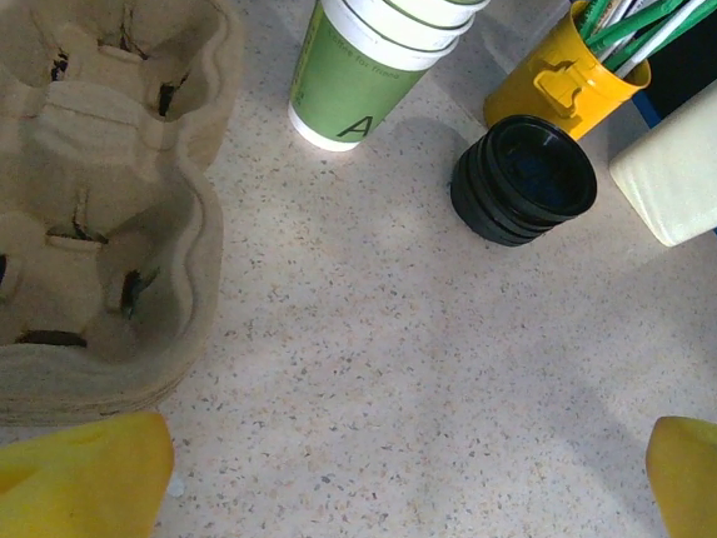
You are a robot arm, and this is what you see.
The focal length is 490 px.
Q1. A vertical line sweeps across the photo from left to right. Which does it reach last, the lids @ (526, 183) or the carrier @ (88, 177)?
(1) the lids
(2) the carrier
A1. 1

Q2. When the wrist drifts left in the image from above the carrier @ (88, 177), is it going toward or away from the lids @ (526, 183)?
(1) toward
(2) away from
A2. 2

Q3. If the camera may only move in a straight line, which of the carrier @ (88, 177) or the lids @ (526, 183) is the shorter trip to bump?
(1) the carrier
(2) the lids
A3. 1

